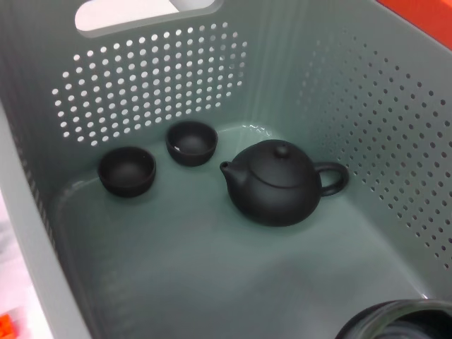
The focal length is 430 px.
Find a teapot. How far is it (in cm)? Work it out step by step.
Position in the image: (278, 191)
Edge pixels: (262, 141), (307, 216)
Apparent size = sqrt((307 - 262)**2 + (216 - 141)**2) = 87 px
Real size ~ 7.4 cm
Depth = focal length * real size / apparent size = 430 * 7.4 / 87 = 36.6 cm
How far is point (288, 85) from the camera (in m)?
0.409
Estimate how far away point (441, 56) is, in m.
0.276
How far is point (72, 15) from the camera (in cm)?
27.7
